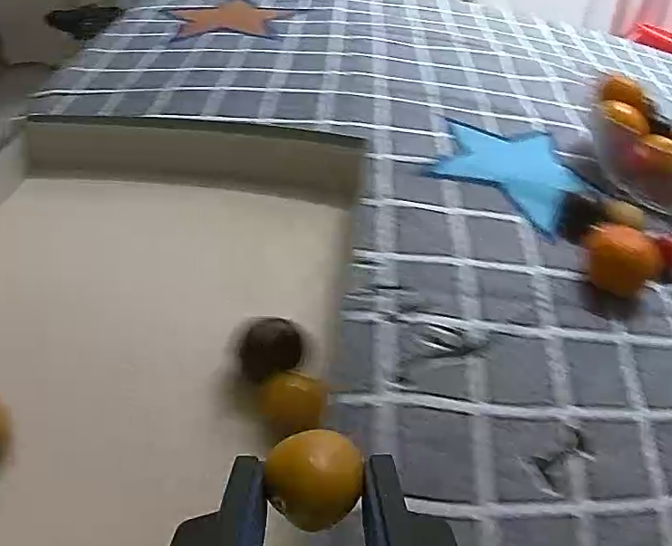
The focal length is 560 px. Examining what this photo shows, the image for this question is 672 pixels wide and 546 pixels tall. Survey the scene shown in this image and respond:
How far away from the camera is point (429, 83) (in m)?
0.425

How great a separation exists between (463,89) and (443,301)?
24.1cm

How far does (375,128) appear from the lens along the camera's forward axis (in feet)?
1.187

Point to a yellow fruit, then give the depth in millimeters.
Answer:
(314, 478), 107 millimeters

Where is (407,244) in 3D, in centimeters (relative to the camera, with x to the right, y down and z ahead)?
(3.6, -1.4, 27.9)

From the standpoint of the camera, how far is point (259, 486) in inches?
4.09

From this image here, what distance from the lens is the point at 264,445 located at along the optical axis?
0.627 feet

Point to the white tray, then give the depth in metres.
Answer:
(92, 254), 0.256 metres

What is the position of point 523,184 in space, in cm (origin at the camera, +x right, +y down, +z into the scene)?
(11.6, -5.6, 33.0)

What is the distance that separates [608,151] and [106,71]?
1.264 feet

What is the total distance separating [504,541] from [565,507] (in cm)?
3.0

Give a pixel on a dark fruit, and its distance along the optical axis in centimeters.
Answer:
(271,347), 19.5 centimeters

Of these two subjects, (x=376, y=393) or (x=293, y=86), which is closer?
(x=376, y=393)

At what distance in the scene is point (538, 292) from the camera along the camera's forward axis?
0.860ft

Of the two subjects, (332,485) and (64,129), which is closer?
(332,485)

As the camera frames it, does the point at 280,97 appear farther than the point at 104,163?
Yes

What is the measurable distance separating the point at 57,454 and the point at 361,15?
19.90 inches

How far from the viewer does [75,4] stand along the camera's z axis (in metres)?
1.561

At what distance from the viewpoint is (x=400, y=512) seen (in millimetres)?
94

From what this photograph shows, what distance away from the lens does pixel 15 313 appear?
0.225m
